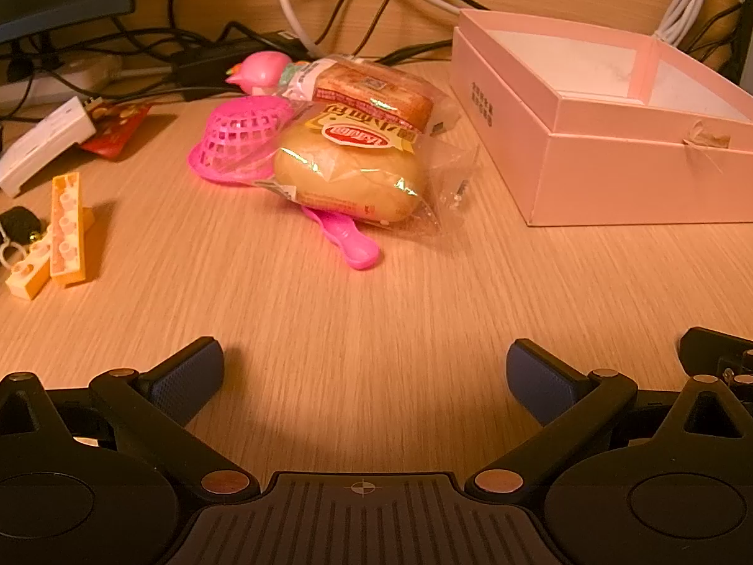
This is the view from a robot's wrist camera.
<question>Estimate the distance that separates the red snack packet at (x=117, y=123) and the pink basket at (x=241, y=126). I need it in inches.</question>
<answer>4.5 in.</answer>
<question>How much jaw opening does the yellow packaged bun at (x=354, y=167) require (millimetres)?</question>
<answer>41 mm.</answer>
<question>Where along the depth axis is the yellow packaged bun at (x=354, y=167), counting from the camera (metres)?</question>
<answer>0.190 m.</answer>
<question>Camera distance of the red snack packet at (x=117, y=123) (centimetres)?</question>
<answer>28.4 cm.</answer>
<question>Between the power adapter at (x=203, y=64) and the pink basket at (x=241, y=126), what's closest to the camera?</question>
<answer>The pink basket.</answer>
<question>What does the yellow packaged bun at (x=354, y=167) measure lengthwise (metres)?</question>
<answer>0.065 m.</answer>
